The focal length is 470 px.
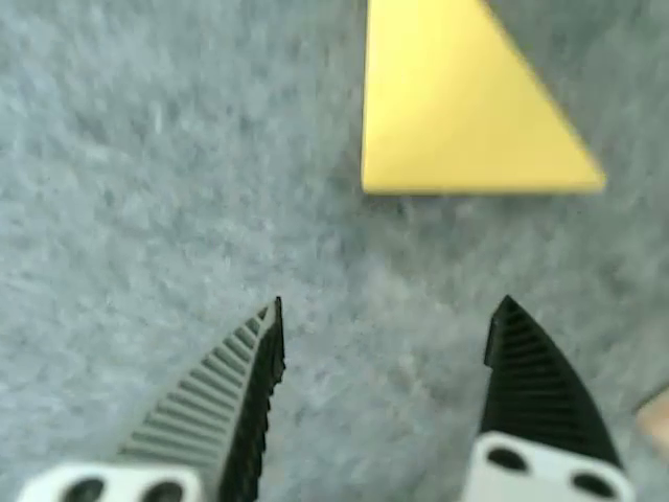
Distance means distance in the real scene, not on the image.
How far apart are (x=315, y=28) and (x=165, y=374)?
0.123 meters

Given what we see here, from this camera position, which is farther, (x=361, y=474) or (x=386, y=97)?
(x=361, y=474)

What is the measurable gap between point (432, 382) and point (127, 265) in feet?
0.365

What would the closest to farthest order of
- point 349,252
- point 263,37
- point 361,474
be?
point 263,37, point 349,252, point 361,474

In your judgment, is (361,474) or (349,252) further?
(361,474)

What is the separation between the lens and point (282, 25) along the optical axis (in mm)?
114

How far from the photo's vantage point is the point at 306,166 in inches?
5.15

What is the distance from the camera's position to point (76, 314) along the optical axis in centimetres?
15.4

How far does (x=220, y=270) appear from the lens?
147mm

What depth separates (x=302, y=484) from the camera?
0.200 m

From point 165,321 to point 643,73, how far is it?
0.155 metres

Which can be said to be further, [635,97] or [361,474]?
[361,474]

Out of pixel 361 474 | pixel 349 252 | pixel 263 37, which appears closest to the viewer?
pixel 263 37

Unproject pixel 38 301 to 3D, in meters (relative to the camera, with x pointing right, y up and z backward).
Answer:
(-0.095, -0.015, -0.152)

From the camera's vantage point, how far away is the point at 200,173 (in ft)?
0.433

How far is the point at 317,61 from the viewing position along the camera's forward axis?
0.386 feet

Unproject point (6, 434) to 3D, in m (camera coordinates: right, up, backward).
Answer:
(-0.125, -0.068, -0.179)

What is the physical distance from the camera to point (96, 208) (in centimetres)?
13.7

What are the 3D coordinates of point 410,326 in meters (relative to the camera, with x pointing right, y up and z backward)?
(0.026, -0.024, -0.159)

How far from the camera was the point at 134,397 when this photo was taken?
0.172 metres

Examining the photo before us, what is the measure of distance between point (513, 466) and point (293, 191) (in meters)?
0.088

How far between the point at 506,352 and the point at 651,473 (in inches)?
5.96

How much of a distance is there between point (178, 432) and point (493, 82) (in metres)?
0.104
